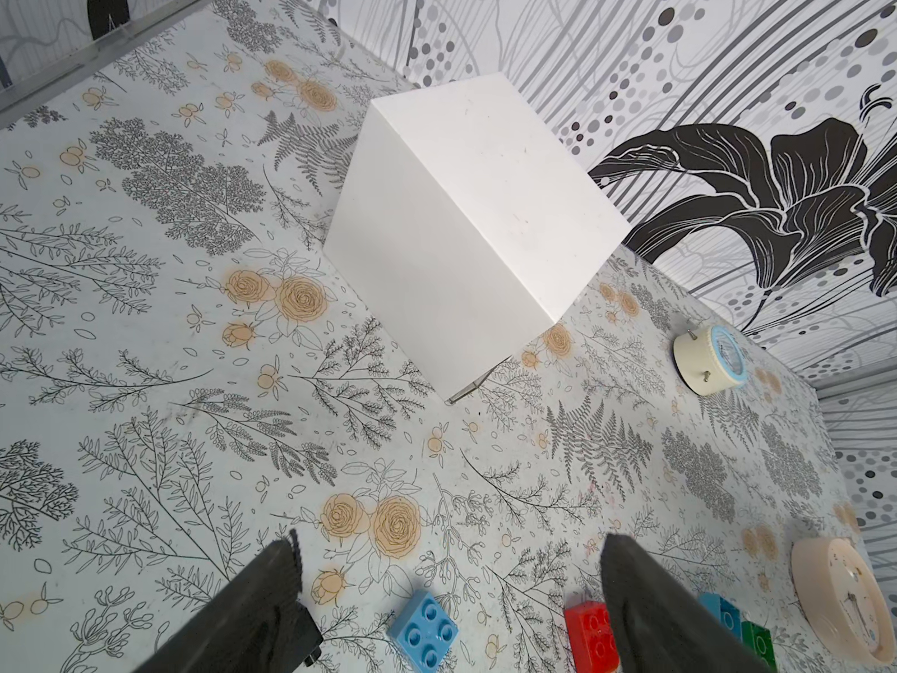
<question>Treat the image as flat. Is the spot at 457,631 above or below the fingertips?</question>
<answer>Below</answer>
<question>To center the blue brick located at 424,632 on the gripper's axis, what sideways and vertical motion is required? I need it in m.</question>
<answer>0.013 m left, then 0.177 m down</answer>
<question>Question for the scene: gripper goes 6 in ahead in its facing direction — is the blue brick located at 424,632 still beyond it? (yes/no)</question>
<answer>No</answer>
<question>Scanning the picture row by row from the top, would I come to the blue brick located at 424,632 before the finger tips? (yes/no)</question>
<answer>No</answer>
